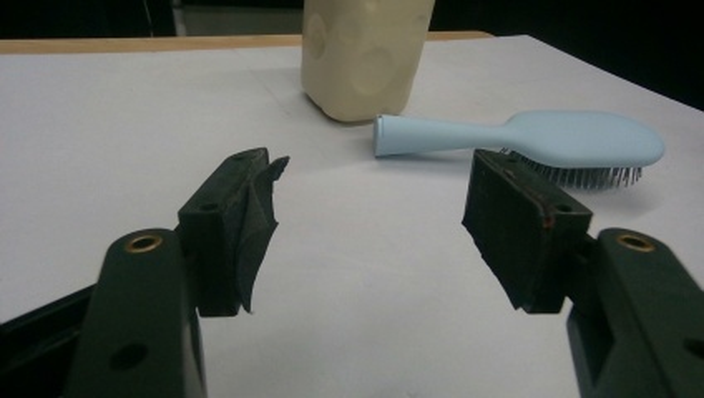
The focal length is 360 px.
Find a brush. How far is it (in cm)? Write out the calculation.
Position in the image: (532, 141)
Endpoints: (374, 150), (663, 150)
Span in the image = 663 - 374 = 289 px
Physical span: about 21.1 cm
Depth = focal length * physical span / span in the image = 360 * 21.1 / 289 = 26.3 cm
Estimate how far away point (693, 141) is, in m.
0.388
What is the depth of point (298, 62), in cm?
39.4
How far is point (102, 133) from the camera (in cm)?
24.5
